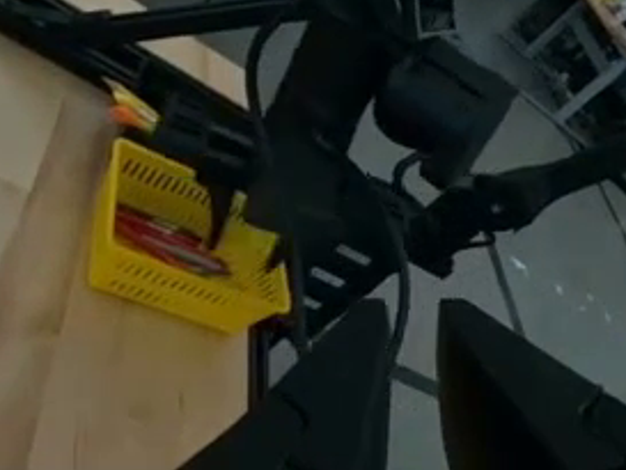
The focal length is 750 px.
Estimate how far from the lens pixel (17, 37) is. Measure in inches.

25.8 in

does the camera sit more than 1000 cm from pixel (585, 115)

no

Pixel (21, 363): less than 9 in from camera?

no

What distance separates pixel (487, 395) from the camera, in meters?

0.078 m

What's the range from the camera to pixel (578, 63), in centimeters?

522.4 cm

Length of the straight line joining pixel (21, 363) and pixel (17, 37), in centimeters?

32.1 cm

